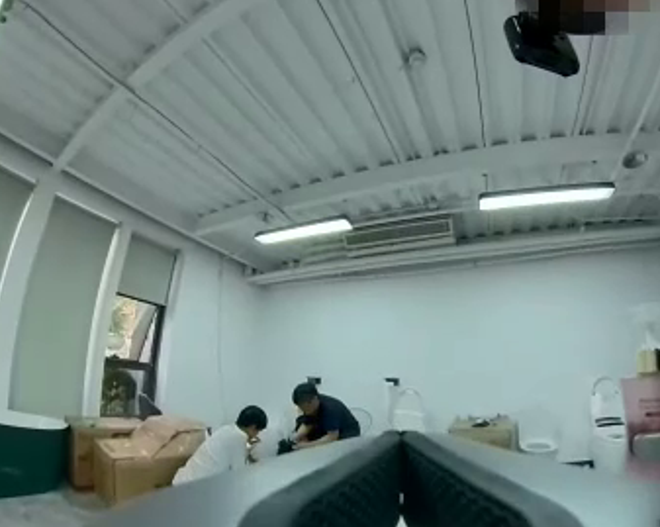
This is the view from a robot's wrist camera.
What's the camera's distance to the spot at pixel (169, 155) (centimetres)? 264.9
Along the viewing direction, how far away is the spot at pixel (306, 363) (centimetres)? 412.8
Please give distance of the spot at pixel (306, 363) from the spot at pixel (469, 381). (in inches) 88.4
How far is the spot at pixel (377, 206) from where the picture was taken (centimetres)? 318.0
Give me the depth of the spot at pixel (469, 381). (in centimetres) 296.4
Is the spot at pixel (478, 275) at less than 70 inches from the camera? No
